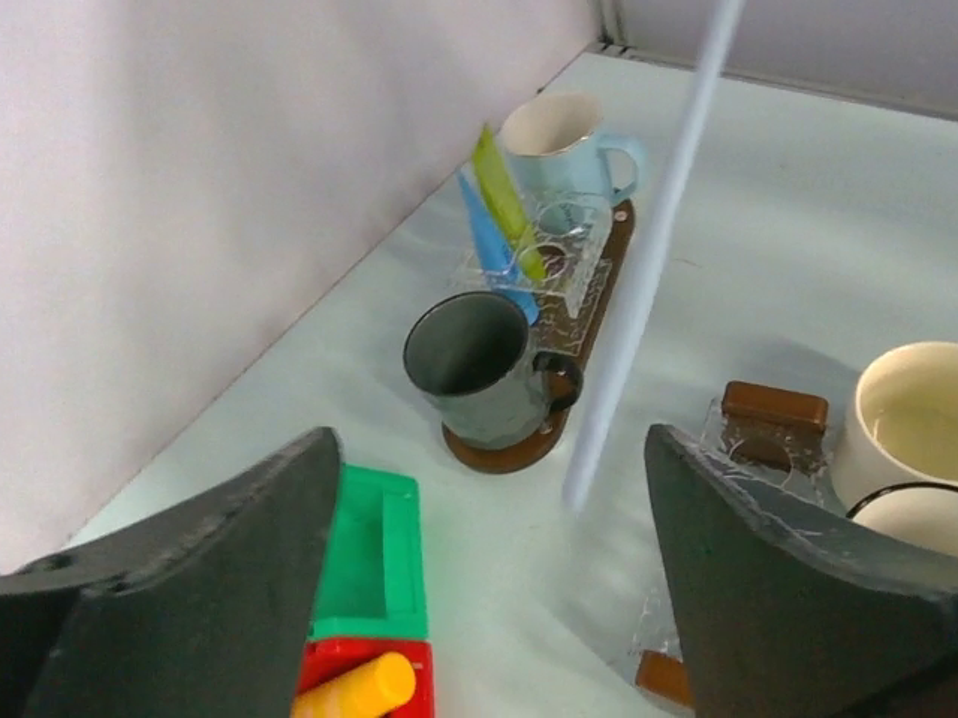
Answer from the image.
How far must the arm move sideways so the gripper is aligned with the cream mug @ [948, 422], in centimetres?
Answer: right: 28.1cm
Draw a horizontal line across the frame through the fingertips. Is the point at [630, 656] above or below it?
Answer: below
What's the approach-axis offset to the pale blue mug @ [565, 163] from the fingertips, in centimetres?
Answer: approximately 35.8cm
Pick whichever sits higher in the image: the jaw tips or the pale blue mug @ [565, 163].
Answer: the pale blue mug @ [565, 163]
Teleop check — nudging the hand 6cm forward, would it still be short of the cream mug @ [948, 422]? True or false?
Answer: true
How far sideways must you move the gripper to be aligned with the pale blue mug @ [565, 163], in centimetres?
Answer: right: 5.5cm
